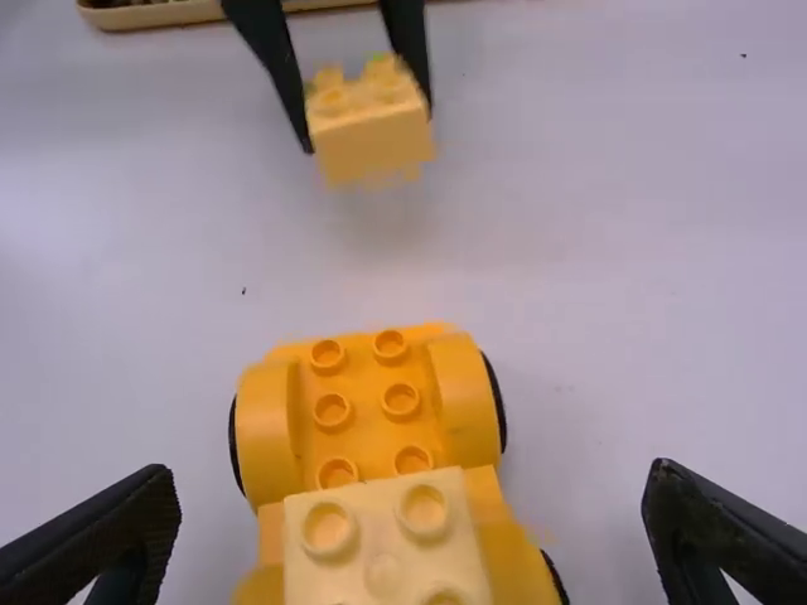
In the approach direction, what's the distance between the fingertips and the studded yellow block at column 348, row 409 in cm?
2.1 cm

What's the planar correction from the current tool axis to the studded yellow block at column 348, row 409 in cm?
1.4 cm to the left, then 0.3 cm up

